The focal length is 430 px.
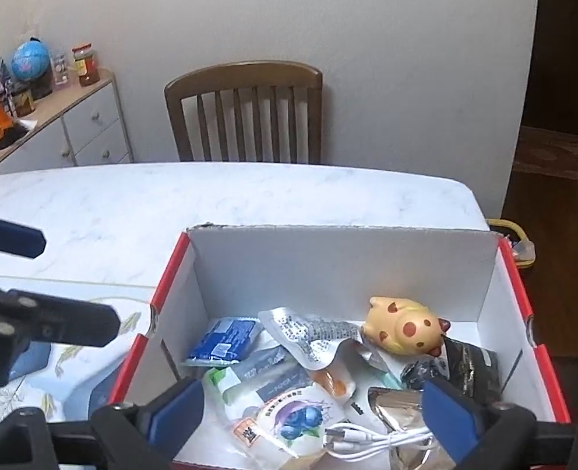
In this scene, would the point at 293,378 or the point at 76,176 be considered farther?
the point at 76,176

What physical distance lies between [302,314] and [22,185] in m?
0.668

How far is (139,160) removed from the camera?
147.4 centimetres

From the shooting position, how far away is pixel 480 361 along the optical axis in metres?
0.294

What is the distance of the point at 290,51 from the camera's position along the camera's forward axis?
46.02 inches

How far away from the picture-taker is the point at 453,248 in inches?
13.72

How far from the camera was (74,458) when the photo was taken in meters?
0.080

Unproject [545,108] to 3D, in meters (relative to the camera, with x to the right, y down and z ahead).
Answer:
(1.696, -0.900, 2.475)

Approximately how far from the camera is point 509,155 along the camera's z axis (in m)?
1.224

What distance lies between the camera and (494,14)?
0.984 m

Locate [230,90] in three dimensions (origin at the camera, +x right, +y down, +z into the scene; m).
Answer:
(-0.175, -0.428, 1.225)

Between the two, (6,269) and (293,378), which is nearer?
(293,378)

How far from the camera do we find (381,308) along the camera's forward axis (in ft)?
1.188

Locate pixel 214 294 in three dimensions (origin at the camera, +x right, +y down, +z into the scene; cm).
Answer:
(-7.1, 5.6, 40.7)

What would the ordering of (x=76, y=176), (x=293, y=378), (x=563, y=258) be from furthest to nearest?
(x=563, y=258), (x=76, y=176), (x=293, y=378)

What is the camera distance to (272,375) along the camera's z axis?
0.321 meters

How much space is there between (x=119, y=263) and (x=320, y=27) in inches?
35.58

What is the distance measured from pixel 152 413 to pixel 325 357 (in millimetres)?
234

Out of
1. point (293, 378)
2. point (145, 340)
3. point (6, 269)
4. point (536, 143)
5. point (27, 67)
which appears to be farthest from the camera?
point (536, 143)

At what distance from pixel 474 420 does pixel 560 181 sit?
2.526m

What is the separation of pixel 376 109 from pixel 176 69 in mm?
622

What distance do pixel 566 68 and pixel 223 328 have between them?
2915 millimetres

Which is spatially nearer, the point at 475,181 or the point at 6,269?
the point at 6,269
